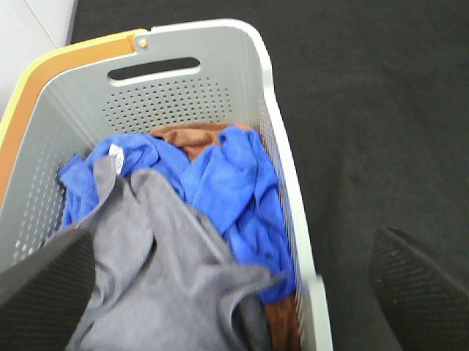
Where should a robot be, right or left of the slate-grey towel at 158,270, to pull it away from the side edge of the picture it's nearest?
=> right
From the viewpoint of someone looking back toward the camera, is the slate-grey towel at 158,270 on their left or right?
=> right
